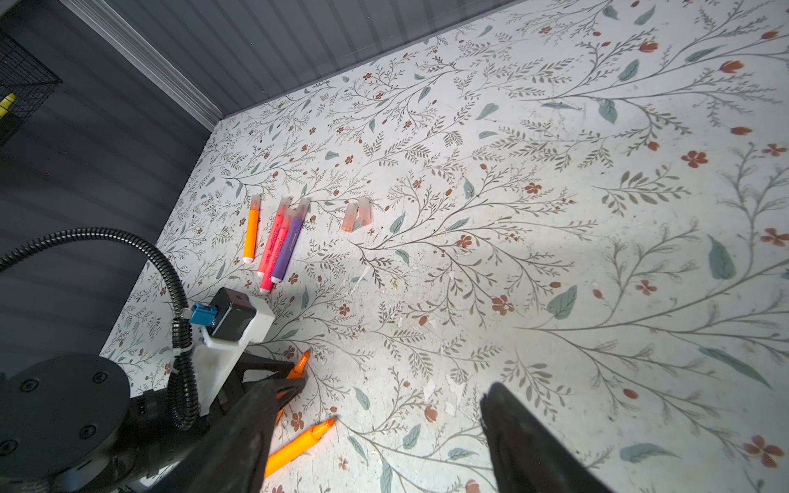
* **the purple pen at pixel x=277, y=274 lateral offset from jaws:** left: 0.145 m
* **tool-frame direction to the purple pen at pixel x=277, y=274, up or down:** down
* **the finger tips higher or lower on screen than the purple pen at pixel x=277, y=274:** lower
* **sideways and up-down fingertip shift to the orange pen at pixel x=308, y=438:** left: 0.071 m; down: 0.210 m
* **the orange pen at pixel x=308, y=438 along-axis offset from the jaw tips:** 0.106 m
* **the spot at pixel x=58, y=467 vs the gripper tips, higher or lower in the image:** lower
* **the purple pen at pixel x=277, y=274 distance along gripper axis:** 0.279 m
